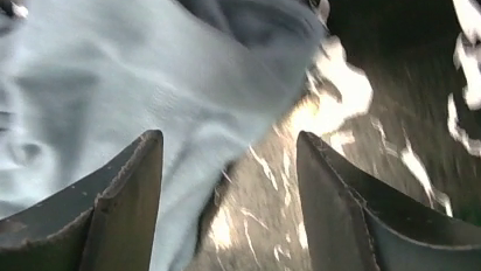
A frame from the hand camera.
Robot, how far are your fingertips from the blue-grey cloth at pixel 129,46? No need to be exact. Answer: approx. 2 in
